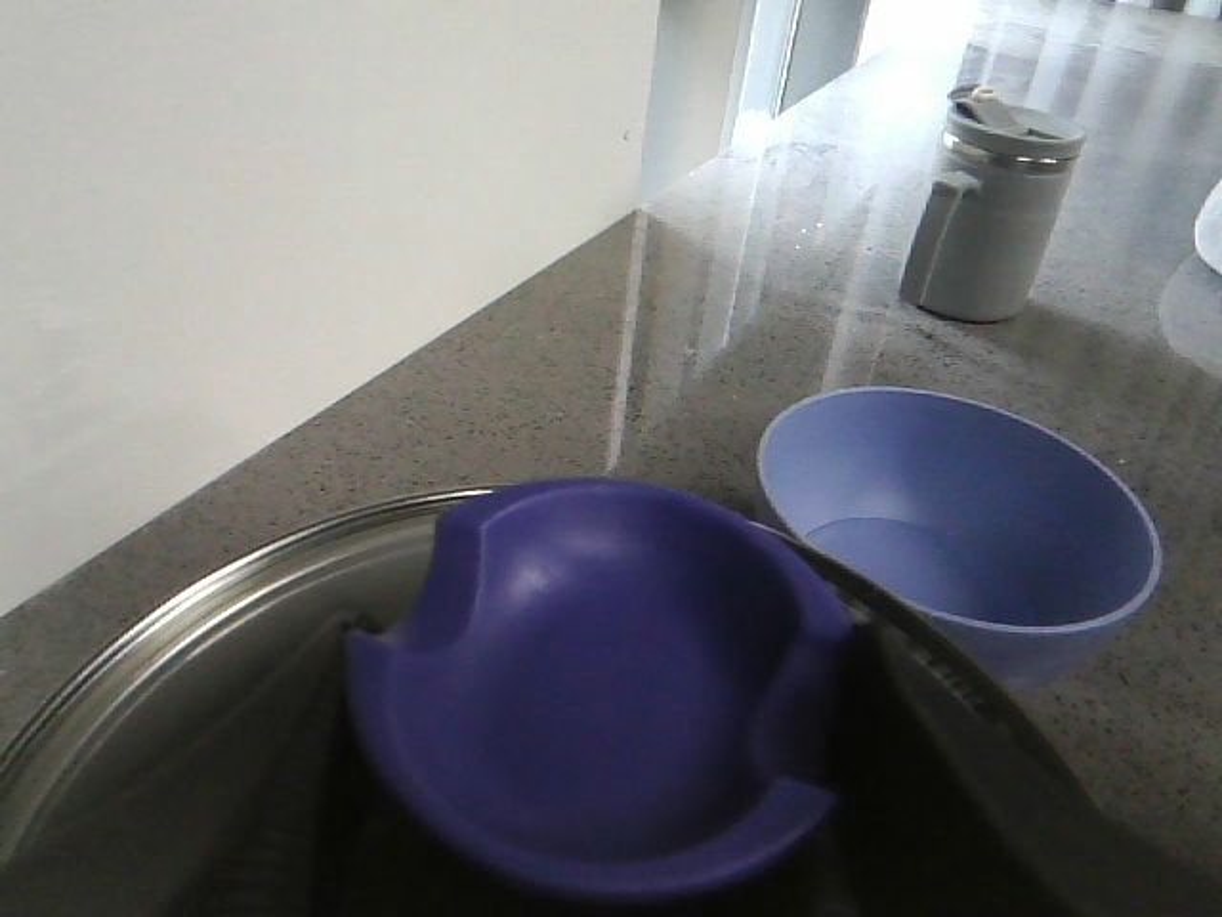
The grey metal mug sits 59cm from the camera.
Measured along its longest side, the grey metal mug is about 14cm.
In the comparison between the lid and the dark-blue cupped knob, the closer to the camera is the dark-blue cupped knob.
